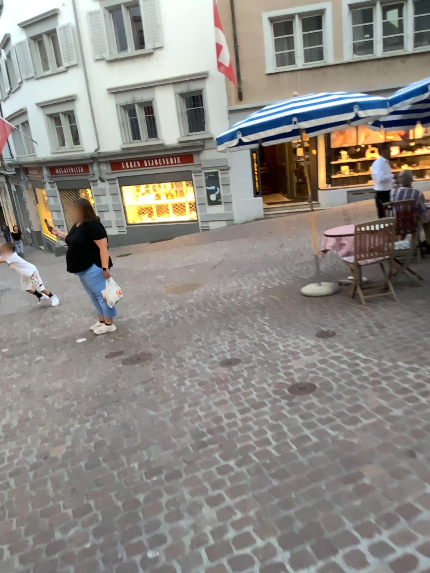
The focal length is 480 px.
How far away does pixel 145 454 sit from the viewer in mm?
2867

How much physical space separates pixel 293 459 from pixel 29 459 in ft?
5.67

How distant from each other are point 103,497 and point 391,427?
162 cm

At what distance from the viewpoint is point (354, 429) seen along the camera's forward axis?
8.91ft

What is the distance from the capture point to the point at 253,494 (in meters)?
2.31

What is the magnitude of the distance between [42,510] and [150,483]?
1.88ft

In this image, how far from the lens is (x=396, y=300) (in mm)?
4984

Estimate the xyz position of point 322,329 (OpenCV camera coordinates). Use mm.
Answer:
(1036, 467, 4547)

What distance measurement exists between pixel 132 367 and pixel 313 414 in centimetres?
205

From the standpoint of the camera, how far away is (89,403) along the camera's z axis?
12.5 feet

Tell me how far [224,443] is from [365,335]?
75.5 inches

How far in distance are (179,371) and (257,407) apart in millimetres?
1108

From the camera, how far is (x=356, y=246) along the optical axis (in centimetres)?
493

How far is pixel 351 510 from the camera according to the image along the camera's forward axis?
208 centimetres

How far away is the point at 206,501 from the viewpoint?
2.32 m

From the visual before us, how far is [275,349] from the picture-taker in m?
4.27

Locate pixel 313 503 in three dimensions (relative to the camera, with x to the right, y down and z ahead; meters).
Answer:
(0.45, 1.02, 2.16)

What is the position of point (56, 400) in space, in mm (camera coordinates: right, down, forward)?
(-1324, 1010, 3988)
